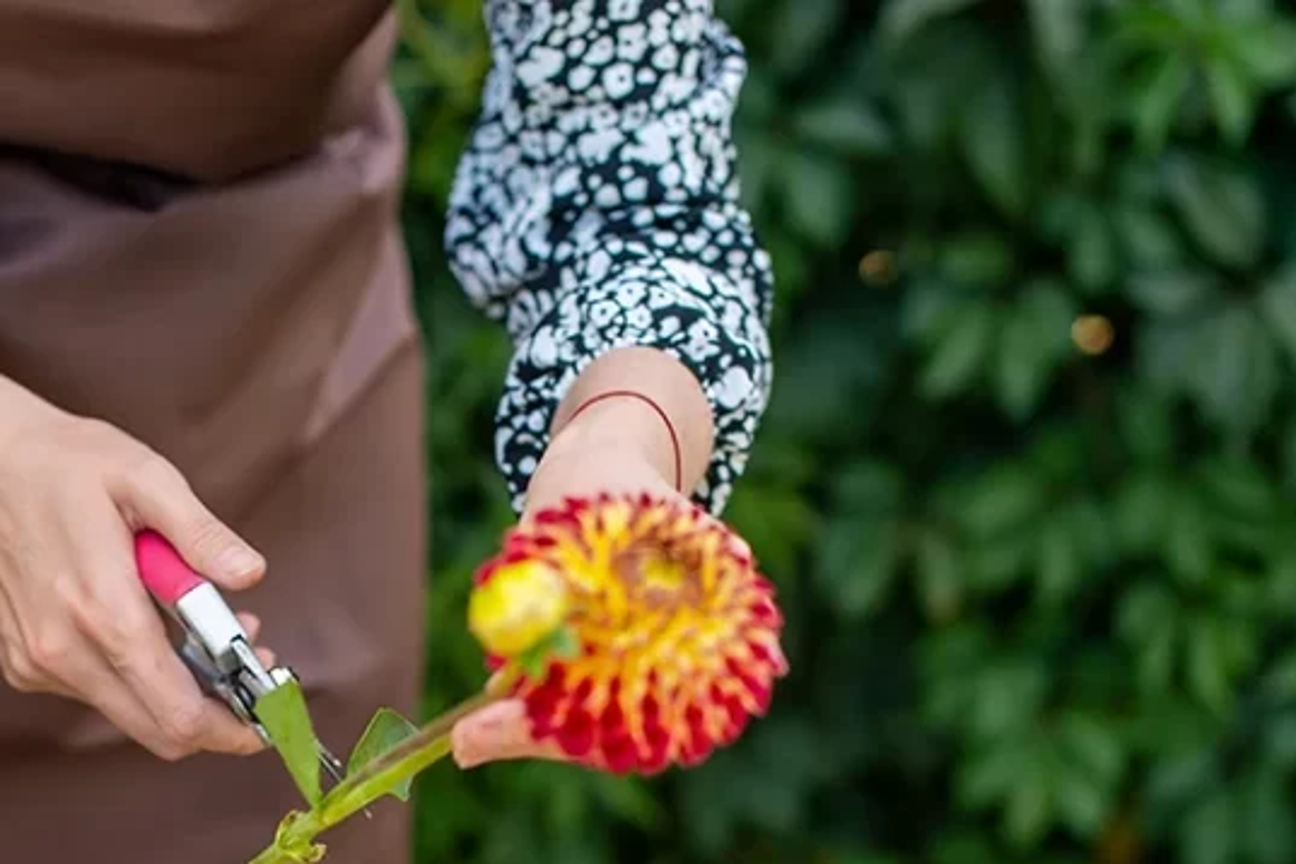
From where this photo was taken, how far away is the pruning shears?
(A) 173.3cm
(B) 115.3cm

B

